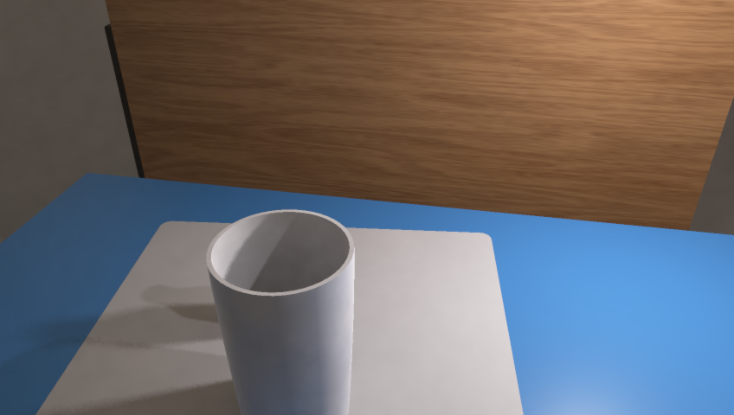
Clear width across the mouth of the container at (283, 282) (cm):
13
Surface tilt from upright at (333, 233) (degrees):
1
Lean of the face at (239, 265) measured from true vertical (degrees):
1
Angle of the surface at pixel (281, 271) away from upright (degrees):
2
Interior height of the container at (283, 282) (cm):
22
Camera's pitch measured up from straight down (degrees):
58
